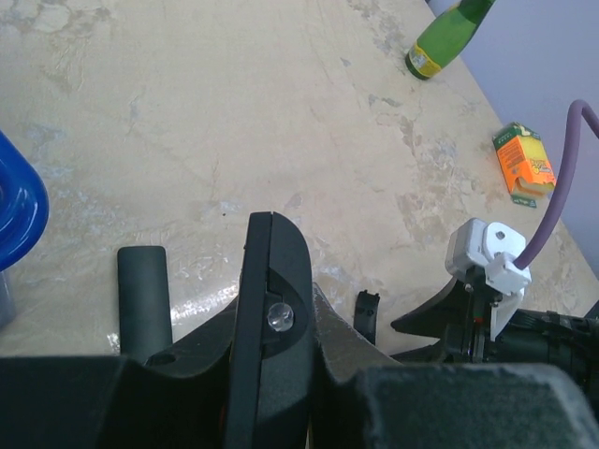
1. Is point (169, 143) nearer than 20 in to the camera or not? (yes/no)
yes
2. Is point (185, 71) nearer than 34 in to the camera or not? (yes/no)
yes
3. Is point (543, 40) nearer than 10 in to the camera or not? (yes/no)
no
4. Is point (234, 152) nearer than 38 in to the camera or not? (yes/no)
yes
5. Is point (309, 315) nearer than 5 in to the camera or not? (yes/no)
yes
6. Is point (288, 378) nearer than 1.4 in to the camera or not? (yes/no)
no
